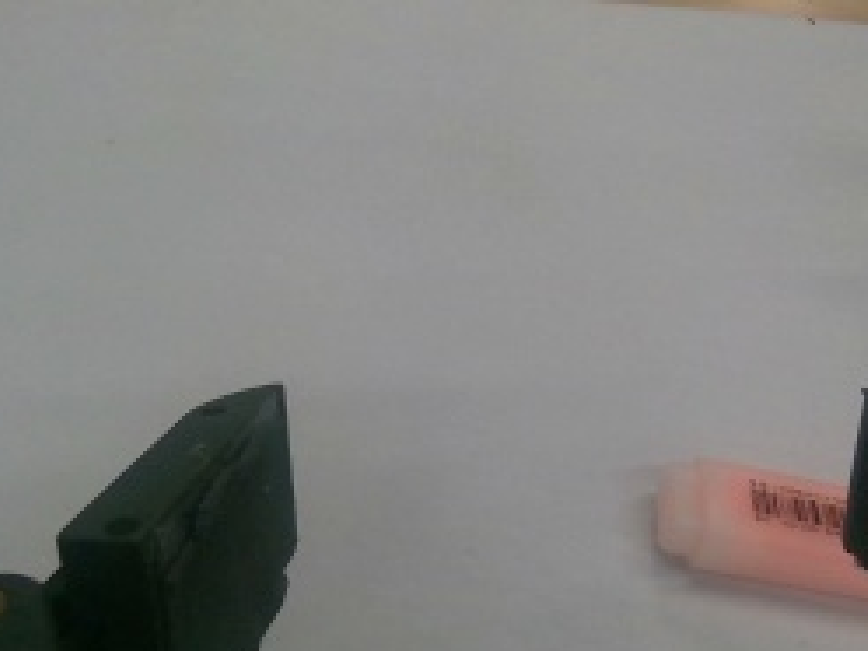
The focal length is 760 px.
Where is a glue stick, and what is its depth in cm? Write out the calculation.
Location: (747, 519)
Opposite edges: (766, 583), (787, 476)
Apparent span = √((787 - 766)² + (583 - 476)²) = 109 px
Real span ≈ 2.4 cm
Depth = focal length · real span / apparent span = 760 · 2.4 / 109 = 16.7 cm
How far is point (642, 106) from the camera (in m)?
0.299
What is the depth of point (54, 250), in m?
0.194
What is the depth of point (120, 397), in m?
0.170
